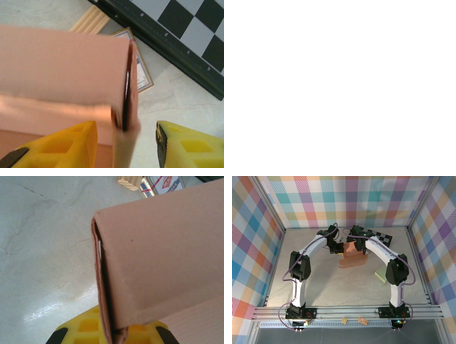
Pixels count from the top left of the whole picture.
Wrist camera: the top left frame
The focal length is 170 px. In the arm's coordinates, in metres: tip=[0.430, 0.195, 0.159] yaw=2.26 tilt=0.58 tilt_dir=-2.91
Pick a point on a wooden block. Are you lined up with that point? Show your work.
Wooden block: at (89, 22)
Where the gripper would land: (100, 102)
Gap right in the image ≈ -0.012 m
Gap up in the image ≈ 0.100 m
Image right, in the arm's axes = (cos(yaw), sin(yaw)) = (cos(2.26), sin(2.26)) = (-0.636, 0.772)
Image up, in the arm's axes = (-sin(yaw), cos(yaw)) = (-0.772, -0.636)
Move = gap right × image right + gap up × image up = -0.012 × (-0.636, 0.772) + 0.100 × (-0.772, -0.636) = (-0.070, -0.073) m
New position = tip + move = (0.430, 0.195) + (-0.070, -0.073) = (0.360, 0.122) m
Distance to move = √((-0.070)² + (-0.073)²) = 0.101 m
Lined up (within 0.02 m)? 0.101 ≥ 0.02, so no
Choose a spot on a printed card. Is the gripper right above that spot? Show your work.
Printed card: at (141, 73)
Where the gripper would land: (100, 102)
Gap right in the image ≈ 0.058 m
Gap up in the image ≈ 0.034 m
Image right, in the arm's axes = (cos(yaw), sin(yaw)) = (cos(2.26), sin(2.26)) = (-0.636, 0.772)
Image up, in the arm's axes = (-sin(yaw), cos(yaw)) = (-0.772, -0.636)
Move = gap right × image right + gap up × image up = 0.058 × (-0.636, 0.772) + 0.034 × (-0.772, -0.636) = (-0.063, 0.023) m
New position = tip + move = (0.430, 0.195) + (-0.063, 0.023) = (0.367, 0.218) m
Distance to move = √((-0.063)² + 0.023²) = 0.067 m
Lined up (within 0.02 m)? 0.067 ≥ 0.02, so no
